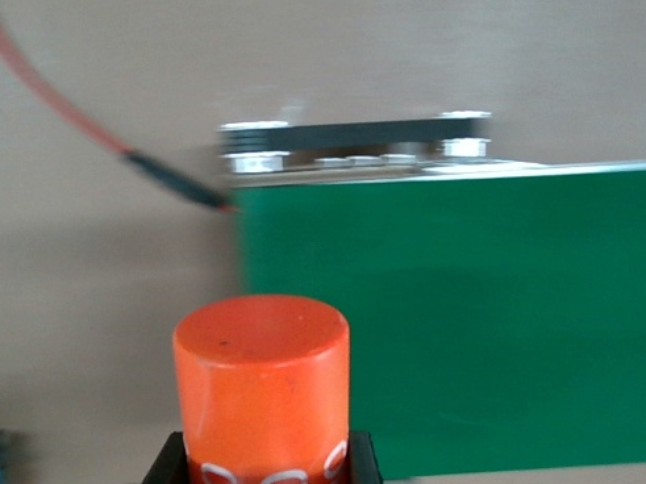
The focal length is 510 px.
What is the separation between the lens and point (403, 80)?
0.925 feet

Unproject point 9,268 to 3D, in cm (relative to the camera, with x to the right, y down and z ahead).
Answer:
(-18.4, 1.6, 29.0)

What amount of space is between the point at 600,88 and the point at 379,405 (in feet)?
0.69

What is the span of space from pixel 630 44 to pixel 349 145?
0.17 metres

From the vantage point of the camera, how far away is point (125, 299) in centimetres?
29.8

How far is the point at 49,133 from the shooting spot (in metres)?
0.28

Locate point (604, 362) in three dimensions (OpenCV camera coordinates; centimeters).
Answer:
(13.2, 5.7, 24.1)

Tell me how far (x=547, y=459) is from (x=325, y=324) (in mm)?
180

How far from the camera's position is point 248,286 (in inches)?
9.12

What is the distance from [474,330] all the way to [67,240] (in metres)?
0.23

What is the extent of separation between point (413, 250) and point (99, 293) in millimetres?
188

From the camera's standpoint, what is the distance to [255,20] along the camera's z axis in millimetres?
271

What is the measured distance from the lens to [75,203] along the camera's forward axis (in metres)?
0.28

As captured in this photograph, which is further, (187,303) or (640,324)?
(187,303)

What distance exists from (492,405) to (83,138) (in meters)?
0.26

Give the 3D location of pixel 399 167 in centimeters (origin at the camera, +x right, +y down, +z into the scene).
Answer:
(3.4, -3.3, 23.2)

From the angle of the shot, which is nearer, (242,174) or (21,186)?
(242,174)

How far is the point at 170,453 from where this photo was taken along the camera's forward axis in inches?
5.48

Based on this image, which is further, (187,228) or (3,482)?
(3,482)

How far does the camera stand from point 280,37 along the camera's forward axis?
0.27 meters

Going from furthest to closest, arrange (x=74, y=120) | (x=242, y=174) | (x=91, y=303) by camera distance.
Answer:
1. (x=91, y=303)
2. (x=74, y=120)
3. (x=242, y=174)

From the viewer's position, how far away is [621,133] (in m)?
0.29

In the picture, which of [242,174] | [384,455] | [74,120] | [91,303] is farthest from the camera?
[91,303]
